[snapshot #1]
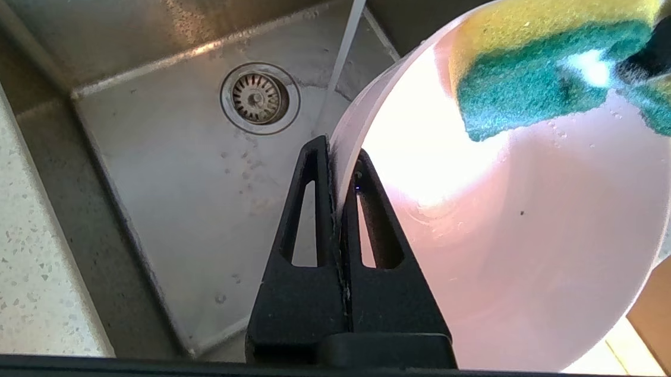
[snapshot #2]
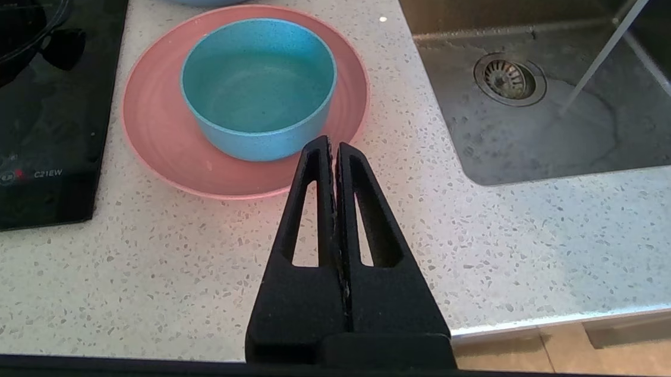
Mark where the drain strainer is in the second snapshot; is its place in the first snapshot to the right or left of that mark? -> left
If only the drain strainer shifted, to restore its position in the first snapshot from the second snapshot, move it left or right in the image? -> left
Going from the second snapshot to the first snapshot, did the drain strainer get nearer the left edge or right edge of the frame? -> left edge
